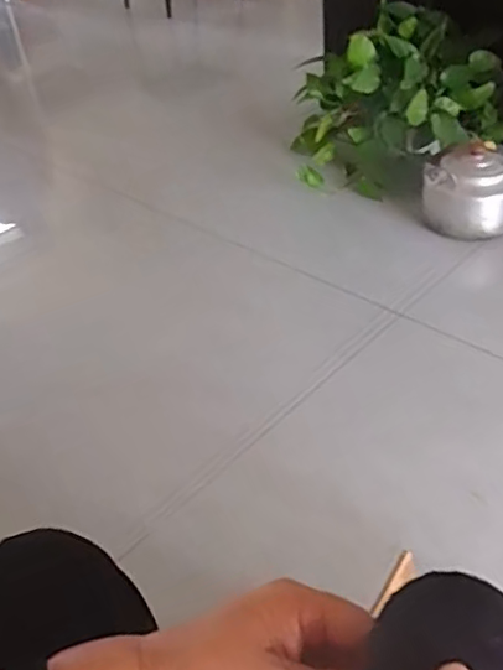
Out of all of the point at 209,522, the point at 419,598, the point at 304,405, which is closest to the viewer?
the point at 419,598

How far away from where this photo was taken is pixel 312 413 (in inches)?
44.67

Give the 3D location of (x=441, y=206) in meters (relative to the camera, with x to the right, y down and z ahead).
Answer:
(0.398, -0.270, 1.450)

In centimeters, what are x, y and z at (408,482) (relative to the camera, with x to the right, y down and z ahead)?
(23.2, 21.7, 105.6)

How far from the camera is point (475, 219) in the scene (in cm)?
144.3

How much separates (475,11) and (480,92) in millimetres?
390

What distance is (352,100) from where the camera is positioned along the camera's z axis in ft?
5.568

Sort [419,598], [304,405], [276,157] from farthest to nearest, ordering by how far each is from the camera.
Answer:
[276,157] → [304,405] → [419,598]

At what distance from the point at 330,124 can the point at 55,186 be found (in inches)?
33.39

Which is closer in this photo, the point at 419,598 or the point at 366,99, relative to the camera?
the point at 419,598

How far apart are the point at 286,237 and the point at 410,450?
675 millimetres

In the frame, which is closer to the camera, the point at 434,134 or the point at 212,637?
the point at 212,637

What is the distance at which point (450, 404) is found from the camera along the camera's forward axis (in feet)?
3.739

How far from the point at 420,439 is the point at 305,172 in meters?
0.772

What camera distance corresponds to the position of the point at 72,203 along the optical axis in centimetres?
209.8

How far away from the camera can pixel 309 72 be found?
1826mm

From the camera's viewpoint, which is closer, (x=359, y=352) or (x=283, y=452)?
(x=283, y=452)

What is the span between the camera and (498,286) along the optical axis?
58.05 inches

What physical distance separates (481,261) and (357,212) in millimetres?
292

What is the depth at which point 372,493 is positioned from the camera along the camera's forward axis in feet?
3.455

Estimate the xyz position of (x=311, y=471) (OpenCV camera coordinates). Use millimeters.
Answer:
(90, 203, 1071)

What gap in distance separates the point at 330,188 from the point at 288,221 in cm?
12.9

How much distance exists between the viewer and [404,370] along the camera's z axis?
1.199 metres
